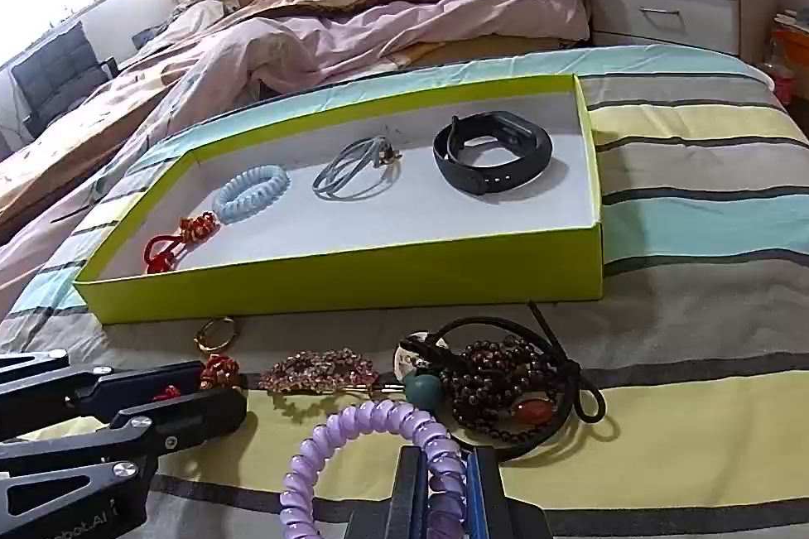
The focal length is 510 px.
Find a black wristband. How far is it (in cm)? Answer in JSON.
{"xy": [521, 137], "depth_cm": 25.3}
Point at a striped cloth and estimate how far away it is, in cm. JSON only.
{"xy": [778, 446], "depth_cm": 12.9}
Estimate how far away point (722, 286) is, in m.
0.17
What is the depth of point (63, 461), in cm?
11.7
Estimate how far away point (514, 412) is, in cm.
15.5
